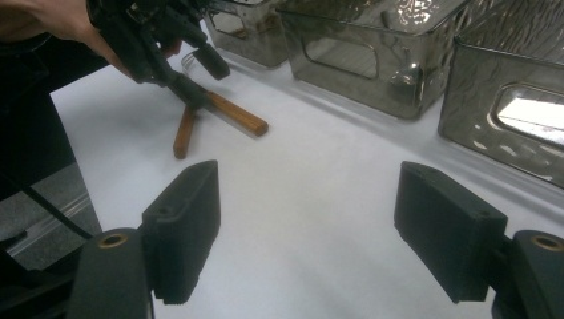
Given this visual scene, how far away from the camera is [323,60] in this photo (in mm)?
270

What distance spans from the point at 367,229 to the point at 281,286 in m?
0.065

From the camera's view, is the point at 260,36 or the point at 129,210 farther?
the point at 260,36

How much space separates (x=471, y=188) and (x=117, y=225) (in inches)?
10.46

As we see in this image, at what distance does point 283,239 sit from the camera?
0.194 meters

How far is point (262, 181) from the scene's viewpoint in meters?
0.233

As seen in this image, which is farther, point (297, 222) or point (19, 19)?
point (19, 19)

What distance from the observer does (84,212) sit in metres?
1.189

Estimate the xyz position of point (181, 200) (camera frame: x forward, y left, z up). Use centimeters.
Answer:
(7.3, 2.5, -1.0)

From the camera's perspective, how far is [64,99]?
42.4cm

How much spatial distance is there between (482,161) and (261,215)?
160 millimetres

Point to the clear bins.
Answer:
[373,53]

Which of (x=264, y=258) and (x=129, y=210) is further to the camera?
(x=129, y=210)

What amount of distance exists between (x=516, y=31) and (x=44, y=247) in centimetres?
152.3

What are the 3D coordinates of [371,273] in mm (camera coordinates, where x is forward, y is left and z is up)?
(167, -52, -66)

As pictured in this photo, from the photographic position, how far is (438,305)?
14.9 centimetres

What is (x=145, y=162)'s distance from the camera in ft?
0.928

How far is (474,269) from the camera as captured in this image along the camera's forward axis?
70 mm
